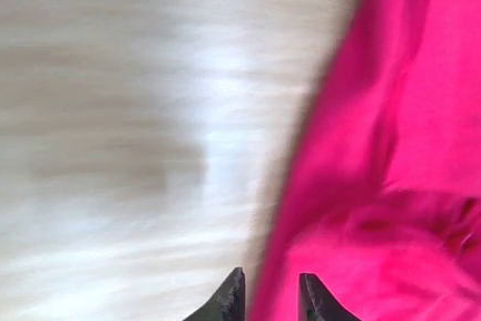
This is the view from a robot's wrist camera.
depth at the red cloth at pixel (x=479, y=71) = 7.7 inches
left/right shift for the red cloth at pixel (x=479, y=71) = right: 3.6 inches
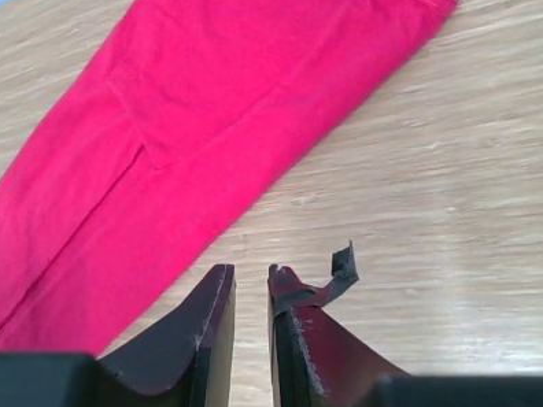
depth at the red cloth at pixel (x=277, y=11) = 15.4 inches
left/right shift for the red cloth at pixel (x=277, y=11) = right: 0.6 inches
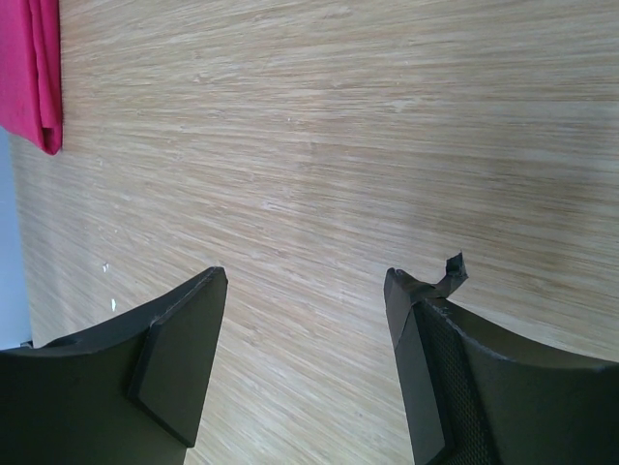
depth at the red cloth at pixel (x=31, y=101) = 16.4 inches
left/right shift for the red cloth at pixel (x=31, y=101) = left: 12.2 inches
